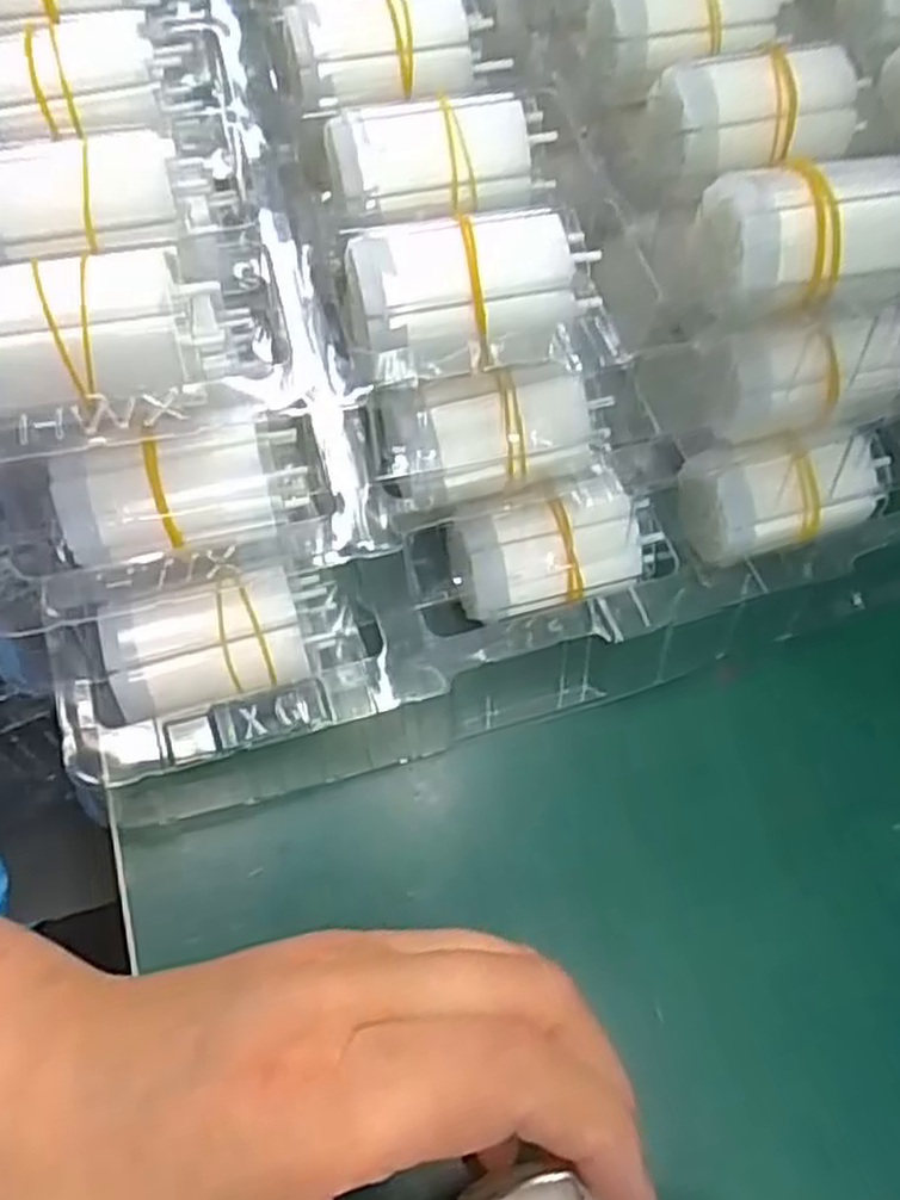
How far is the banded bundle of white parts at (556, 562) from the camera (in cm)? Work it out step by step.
Edges: (452, 578), (640, 532)
Real size ≈ 6.1 cm
Size in pixels = √((640 − 452)² + (578 − 532)²) = 194 px
Focal length ≈ 910 px
Distance from the camera = focal length × real size / size in pixels = 910 × 6.1 / 194 = 28.6 cm
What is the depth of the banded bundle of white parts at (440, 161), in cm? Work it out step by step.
Edges: (328, 172), (531, 147)
Real size ≈ 5.8 cm
Size in pixels = √((531 − 328)² + (172 − 147)²) = 205 px
Distance from the camera = focal length × real size / size in pixels = 910 × 5.8 / 205 = 25.7 cm
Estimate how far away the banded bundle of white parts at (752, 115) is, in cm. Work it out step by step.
Edges: (647, 133), (858, 95)
Real size ≈ 6.6 cm
Size in pixels = √((858 − 647)² + (133 − 95)²) = 214 px
Distance from the camera = focal length × real size / size in pixels = 910 × 6.6 / 214 = 28.1 cm
